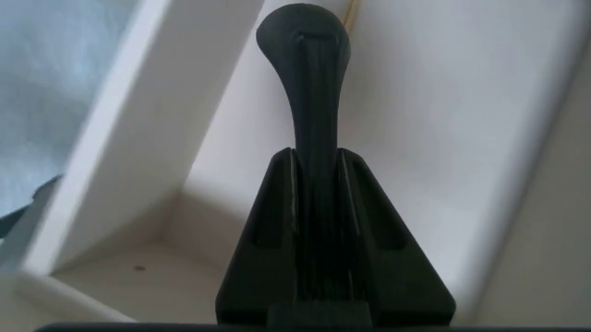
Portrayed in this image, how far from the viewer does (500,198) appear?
0.857ft

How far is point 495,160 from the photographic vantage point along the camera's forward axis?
26.4 cm

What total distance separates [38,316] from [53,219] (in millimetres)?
58

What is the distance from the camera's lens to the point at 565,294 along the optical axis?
18.8 cm

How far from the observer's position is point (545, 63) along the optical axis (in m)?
0.264

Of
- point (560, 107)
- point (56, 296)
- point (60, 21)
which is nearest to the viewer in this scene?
point (56, 296)

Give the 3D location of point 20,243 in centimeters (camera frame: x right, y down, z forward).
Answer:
(-42.2, 12.4, 46.3)

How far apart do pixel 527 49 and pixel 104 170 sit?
13.77 inches

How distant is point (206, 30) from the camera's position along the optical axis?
22.3cm

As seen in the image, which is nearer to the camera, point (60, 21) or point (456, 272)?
point (456, 272)

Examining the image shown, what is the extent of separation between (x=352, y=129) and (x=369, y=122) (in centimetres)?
1.7

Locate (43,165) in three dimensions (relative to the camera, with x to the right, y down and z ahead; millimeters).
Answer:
(-615, 4, 736)

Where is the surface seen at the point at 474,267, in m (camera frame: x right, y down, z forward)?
(0.161, 0.093, 0.267)

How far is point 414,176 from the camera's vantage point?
10.78 inches

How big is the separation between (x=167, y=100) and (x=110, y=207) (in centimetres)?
8.7

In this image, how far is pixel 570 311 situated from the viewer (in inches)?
7.14

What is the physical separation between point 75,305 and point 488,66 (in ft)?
1.201

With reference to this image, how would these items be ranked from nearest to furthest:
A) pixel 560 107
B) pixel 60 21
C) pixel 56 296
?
pixel 56 296, pixel 560 107, pixel 60 21

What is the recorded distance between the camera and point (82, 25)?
2.362 feet

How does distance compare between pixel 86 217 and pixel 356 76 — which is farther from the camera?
pixel 356 76

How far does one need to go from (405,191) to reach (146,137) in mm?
220

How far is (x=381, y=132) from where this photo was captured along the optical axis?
0.911ft

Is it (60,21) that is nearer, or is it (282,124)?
(282,124)
